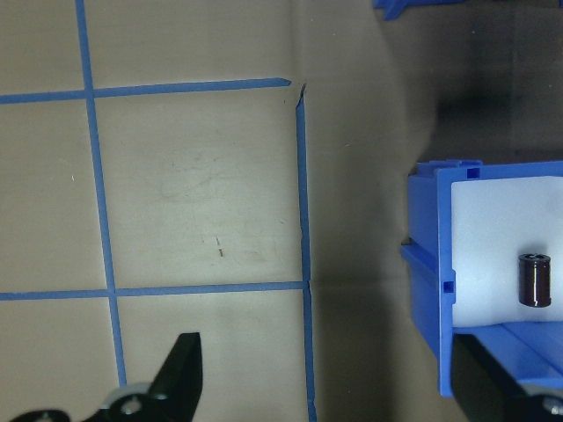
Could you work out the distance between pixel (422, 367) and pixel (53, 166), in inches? 20.0 inches
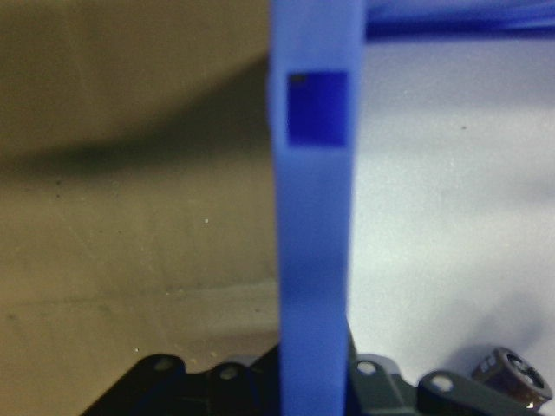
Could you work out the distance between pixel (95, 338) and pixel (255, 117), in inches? 6.7 inches
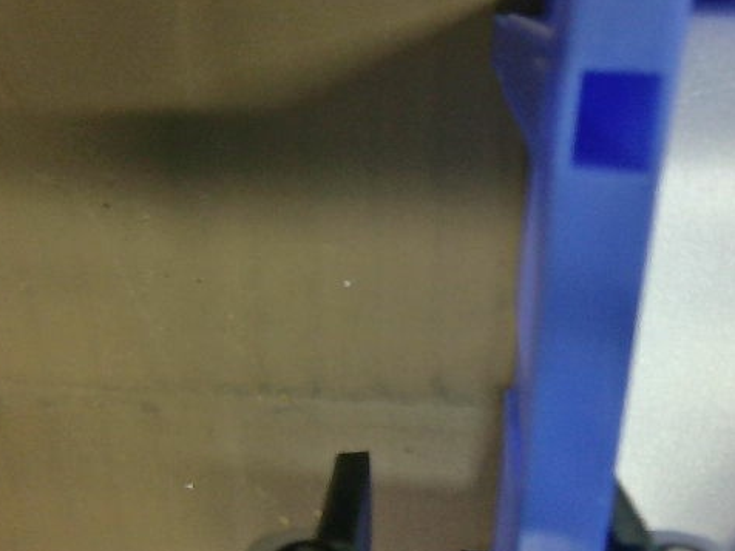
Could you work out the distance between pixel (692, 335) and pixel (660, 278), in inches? 0.9 inches
